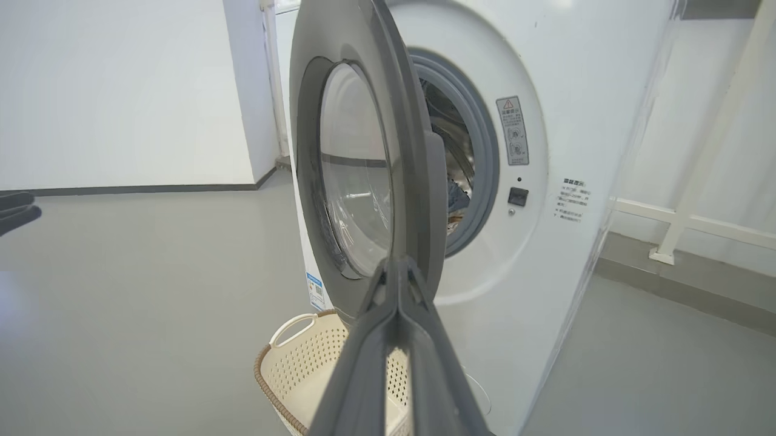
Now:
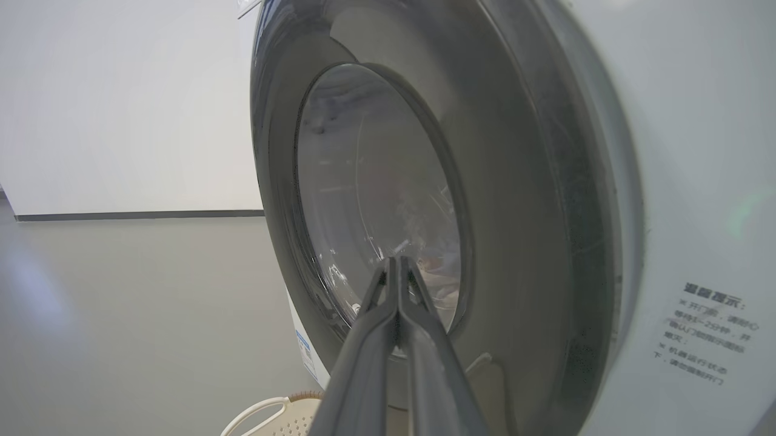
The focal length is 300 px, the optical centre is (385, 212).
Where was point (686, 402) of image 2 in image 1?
[567, 233]
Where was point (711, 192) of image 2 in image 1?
[571, 143]
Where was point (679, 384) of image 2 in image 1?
[564, 225]
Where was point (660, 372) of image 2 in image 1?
[557, 221]
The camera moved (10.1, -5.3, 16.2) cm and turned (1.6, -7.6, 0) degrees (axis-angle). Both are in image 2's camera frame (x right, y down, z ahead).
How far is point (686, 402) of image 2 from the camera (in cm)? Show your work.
Match in image 1: (567, 233)
Lens distortion: too large to triangulate
Depth by eye ≈ 12.1 cm
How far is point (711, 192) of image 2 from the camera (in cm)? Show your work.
Match in image 1: (571, 143)
Lens distortion: too large to triangulate
Depth by eye ≈ 10.2 cm
